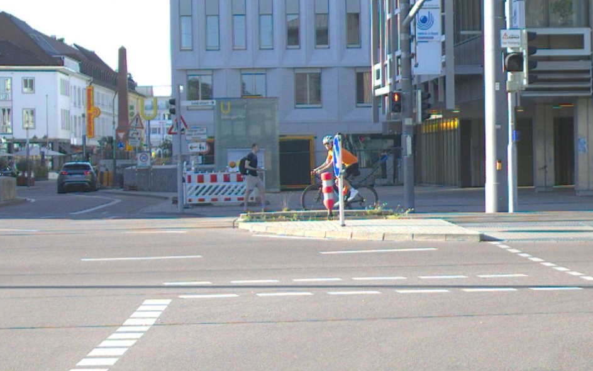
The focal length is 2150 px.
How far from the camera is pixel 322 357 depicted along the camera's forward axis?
48.9 feet

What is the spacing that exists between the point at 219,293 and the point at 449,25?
4628cm

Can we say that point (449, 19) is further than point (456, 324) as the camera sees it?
Yes

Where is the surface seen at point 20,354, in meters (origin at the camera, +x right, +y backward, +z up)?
(-1.95, -15.39, -1.19)

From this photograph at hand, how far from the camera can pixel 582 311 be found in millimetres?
18871

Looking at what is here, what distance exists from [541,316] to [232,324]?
8.61 ft

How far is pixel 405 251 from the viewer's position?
2687cm

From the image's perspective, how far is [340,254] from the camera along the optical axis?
26.6 metres

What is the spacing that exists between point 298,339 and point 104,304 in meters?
3.94

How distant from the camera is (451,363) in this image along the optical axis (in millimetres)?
14396

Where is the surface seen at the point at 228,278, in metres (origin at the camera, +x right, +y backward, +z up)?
(-0.73, -23.12, -0.99)

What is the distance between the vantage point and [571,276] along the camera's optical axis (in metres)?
22.9

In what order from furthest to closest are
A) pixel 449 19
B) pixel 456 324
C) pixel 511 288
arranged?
1. pixel 449 19
2. pixel 511 288
3. pixel 456 324

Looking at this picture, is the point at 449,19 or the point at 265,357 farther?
the point at 449,19

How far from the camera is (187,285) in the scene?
22.3m

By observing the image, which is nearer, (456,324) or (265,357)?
(265,357)

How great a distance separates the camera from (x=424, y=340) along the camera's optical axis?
16136 mm

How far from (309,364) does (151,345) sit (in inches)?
75.0

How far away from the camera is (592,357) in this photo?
14.8 metres

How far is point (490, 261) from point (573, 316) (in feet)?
22.0

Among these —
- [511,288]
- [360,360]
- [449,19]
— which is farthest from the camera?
[449,19]

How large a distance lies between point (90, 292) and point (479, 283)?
397 cm

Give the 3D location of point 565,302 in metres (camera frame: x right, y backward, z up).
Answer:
(2.46, -19.64, -1.06)
